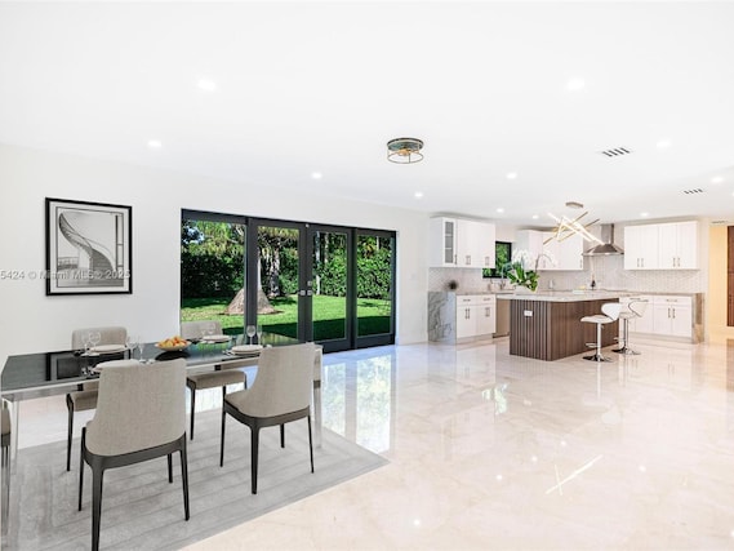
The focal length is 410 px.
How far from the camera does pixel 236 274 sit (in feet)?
18.8

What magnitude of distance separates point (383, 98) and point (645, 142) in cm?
261

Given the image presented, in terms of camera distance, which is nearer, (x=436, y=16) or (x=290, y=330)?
(x=436, y=16)

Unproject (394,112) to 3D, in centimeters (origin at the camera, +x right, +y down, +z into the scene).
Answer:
(21, -126, 322)

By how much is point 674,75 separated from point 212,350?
351 cm

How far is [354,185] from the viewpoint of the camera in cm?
569

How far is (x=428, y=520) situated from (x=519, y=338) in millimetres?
4811

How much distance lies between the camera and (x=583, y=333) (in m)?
6.82

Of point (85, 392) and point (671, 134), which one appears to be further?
point (671, 134)

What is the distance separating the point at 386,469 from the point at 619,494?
1.37 meters

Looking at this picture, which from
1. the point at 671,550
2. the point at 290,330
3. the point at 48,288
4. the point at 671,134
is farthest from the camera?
the point at 290,330

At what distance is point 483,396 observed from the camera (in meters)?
4.28

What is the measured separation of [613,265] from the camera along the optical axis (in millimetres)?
9434

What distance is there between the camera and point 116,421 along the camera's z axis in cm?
202

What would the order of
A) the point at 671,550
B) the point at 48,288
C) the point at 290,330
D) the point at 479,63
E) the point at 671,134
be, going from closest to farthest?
1. the point at 671,550
2. the point at 479,63
3. the point at 671,134
4. the point at 48,288
5. the point at 290,330

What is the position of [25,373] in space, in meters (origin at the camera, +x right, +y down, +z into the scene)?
(-1.82, 0.52, 2.26)

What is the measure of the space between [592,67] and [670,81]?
616 millimetres

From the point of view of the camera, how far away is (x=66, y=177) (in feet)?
14.4

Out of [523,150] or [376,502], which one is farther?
[523,150]

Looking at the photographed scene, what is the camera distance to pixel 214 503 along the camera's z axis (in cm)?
232

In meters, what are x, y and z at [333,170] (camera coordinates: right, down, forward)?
(-0.40, -1.25, 4.95)

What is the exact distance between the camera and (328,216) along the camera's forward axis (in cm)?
649

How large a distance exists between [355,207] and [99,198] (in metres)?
3.54
